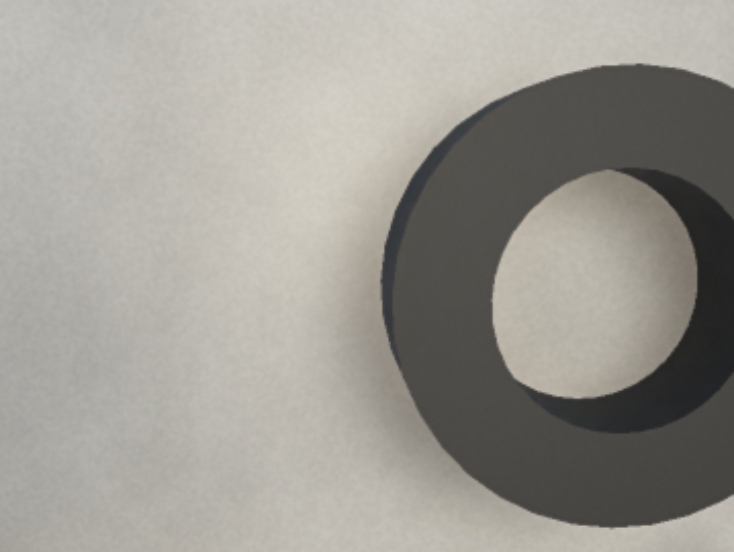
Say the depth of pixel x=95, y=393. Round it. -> 5in
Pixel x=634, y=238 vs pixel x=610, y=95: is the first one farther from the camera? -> yes
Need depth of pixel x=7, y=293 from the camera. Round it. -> 5in
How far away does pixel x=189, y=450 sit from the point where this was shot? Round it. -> 6in
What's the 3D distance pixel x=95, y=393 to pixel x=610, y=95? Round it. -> 3in
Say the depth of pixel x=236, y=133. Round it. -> 5in
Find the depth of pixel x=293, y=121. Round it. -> 5in
